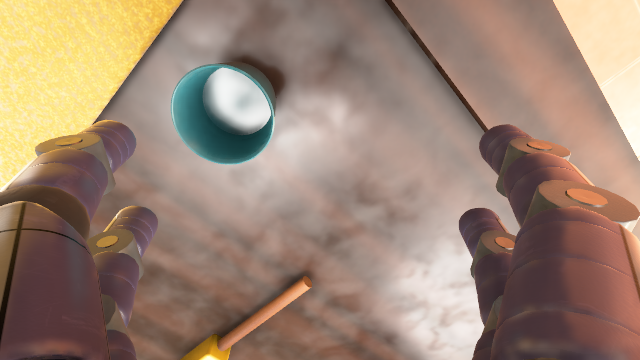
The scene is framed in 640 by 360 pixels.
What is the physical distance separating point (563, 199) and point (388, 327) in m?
0.366

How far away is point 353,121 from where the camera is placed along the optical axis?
274 millimetres

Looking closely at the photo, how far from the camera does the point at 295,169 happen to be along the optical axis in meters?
0.294

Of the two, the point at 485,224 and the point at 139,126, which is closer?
the point at 485,224

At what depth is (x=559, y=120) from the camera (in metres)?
0.256

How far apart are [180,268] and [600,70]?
150.7 cm

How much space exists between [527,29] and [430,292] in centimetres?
28.1

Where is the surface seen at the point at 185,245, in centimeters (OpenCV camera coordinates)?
(-14.2, 6.9, 33.3)

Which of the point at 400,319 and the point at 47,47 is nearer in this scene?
the point at 47,47

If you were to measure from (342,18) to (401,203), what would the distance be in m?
0.176

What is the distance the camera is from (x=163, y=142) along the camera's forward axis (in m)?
0.280

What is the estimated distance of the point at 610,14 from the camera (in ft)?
3.493

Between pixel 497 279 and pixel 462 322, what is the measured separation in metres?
0.331

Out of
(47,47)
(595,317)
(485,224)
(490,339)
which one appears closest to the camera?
(595,317)

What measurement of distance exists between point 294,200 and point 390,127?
0.375 ft

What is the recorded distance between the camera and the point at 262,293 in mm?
366

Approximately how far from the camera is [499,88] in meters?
0.244

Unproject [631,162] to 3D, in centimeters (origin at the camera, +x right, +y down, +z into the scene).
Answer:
(27.1, -1.5, 27.4)

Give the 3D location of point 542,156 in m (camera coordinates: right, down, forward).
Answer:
(0.074, -0.008, 0.105)

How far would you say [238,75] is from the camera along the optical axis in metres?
0.247

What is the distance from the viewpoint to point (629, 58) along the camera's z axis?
3.708 feet

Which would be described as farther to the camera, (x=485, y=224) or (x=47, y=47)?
(x=47, y=47)

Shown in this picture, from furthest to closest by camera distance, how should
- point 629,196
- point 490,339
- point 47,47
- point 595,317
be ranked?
point 629,196 → point 47,47 → point 490,339 → point 595,317
